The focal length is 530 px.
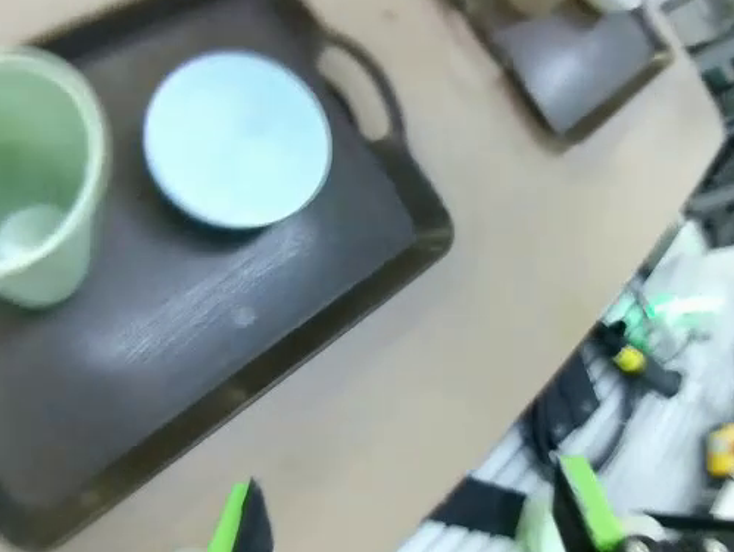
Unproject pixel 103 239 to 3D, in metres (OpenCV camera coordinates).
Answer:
(-0.168, -0.024, 0.314)

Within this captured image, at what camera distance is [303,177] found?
0.324 metres

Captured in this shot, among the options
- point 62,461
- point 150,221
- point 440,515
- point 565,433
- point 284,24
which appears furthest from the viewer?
point 565,433

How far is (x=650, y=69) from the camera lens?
0.633 metres

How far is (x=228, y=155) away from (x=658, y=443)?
2.604 feet

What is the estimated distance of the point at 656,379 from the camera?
70.4 cm

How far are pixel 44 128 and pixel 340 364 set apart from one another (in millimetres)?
251

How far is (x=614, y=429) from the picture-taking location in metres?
0.703

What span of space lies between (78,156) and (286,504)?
0.257 metres

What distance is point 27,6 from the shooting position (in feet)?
1.017

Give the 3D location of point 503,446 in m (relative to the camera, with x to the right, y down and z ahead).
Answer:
(0.164, 0.205, 0.607)

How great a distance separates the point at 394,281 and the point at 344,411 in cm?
9.9

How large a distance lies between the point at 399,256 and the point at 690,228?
75.5 centimetres

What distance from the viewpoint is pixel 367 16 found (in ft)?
1.456

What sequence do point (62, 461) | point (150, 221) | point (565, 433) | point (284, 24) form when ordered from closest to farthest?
1. point (62, 461)
2. point (150, 221)
3. point (284, 24)
4. point (565, 433)

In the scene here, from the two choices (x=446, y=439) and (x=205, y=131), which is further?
(x=446, y=439)

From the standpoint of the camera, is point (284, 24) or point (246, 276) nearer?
point (246, 276)

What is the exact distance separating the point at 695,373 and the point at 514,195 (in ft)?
1.888

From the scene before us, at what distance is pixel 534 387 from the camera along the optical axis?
17.95 inches

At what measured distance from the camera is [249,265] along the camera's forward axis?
35.5 cm

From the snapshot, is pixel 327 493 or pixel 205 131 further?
pixel 327 493

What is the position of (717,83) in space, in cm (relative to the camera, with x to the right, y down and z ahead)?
(178.0, -99.7, 219.7)

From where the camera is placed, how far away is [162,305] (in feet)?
1.064
